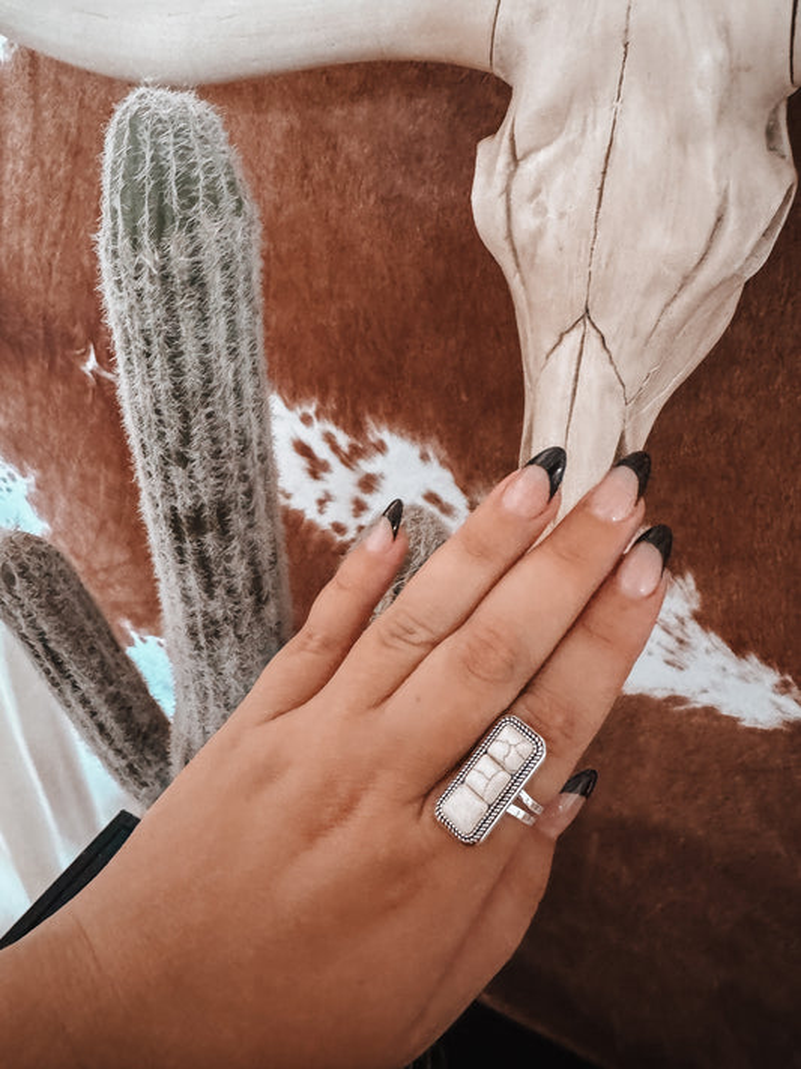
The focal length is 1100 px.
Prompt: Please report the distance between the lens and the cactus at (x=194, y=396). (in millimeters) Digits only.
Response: 389

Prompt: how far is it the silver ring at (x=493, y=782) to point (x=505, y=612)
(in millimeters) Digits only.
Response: 46

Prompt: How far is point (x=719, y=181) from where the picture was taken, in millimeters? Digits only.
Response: 294

